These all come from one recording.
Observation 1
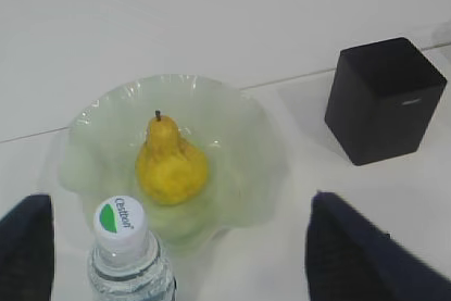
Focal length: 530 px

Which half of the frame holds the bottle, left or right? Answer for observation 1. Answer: left
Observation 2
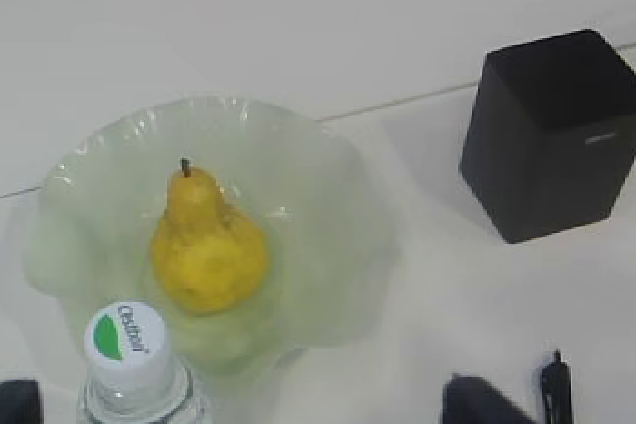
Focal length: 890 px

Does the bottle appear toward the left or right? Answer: left
